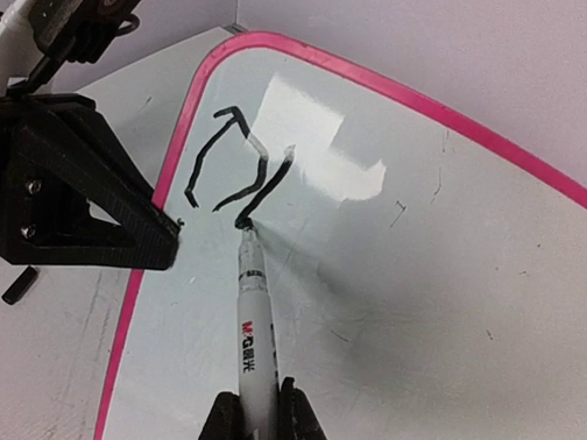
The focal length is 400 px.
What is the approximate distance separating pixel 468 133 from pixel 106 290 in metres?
0.317

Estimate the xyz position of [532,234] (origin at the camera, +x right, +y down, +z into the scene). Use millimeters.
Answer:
(81, 5, 120)

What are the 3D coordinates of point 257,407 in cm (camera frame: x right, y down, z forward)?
(-0.7, 4.3, 8.5)

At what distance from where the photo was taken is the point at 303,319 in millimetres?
152

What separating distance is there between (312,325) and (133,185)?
0.091 m

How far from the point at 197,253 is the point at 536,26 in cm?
39.8

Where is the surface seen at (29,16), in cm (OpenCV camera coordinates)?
(-10.5, -8.2, 12.3)

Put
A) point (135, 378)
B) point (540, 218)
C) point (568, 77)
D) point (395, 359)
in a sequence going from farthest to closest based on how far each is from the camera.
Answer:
point (568, 77)
point (135, 378)
point (395, 359)
point (540, 218)

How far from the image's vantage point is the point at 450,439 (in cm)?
14.5

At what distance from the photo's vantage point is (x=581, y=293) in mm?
118

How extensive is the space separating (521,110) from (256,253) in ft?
1.328

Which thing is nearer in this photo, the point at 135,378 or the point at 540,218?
the point at 540,218

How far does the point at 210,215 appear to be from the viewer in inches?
5.91

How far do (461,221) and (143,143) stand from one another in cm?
38.6

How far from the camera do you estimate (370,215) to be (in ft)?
0.442

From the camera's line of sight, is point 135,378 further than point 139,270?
Yes

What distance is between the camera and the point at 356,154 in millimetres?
131

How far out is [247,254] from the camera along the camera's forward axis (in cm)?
12.8

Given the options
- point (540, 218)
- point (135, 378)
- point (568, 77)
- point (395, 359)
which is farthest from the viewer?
point (568, 77)

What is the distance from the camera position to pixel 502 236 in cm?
12.3

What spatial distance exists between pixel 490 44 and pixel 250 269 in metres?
0.406

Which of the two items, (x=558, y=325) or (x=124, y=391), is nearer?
(x=558, y=325)

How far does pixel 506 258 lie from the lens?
12.5cm
